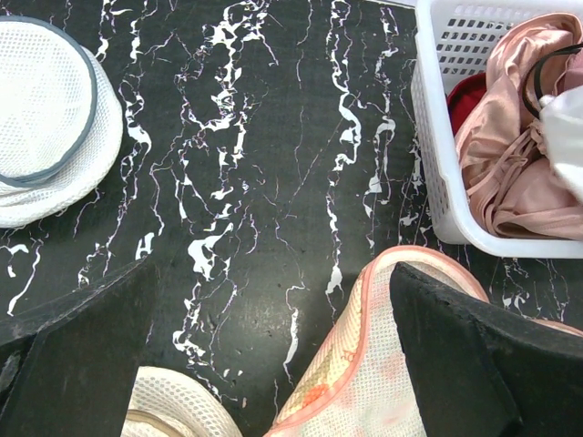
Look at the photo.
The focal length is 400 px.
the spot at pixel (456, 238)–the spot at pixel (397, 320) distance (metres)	0.24
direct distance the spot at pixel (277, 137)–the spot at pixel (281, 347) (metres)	0.21
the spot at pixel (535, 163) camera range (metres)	0.35
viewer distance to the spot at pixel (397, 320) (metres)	0.14
